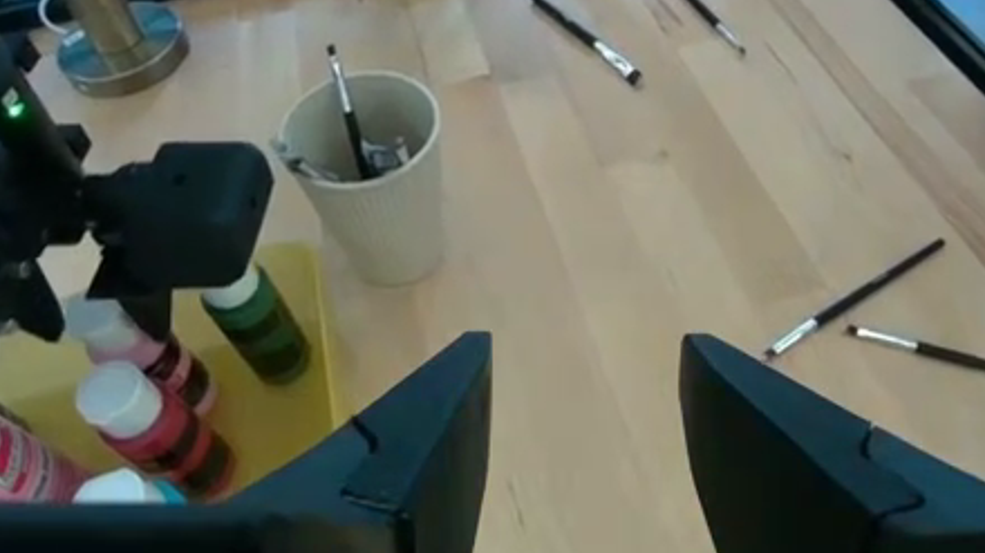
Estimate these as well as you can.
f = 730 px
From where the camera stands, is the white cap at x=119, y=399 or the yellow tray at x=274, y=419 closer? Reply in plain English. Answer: The white cap is closest.
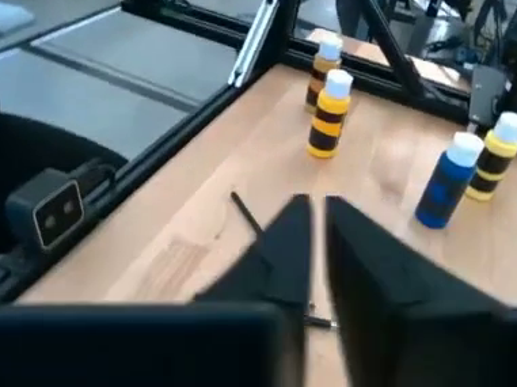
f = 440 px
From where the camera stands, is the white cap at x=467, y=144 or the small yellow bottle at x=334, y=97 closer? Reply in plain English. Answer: The white cap is closest.
